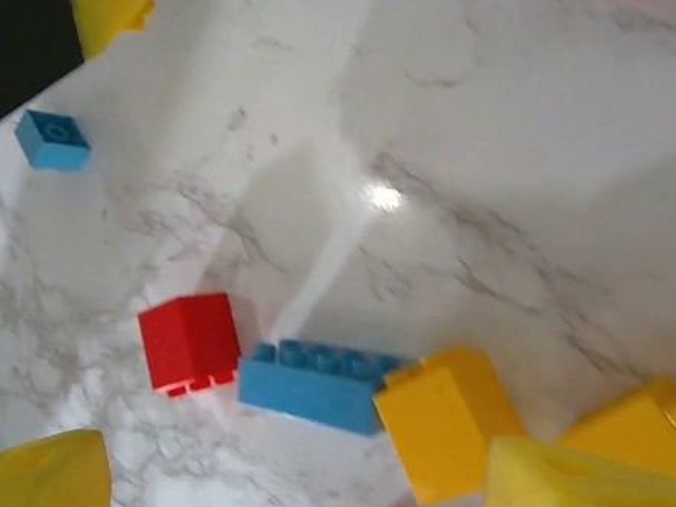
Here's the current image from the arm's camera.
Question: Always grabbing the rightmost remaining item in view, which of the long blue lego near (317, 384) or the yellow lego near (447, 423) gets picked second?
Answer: the long blue lego

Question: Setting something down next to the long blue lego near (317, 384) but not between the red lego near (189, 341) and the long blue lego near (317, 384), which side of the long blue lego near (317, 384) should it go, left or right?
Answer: right

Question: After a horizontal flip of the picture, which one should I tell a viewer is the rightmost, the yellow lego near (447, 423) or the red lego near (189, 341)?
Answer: the red lego

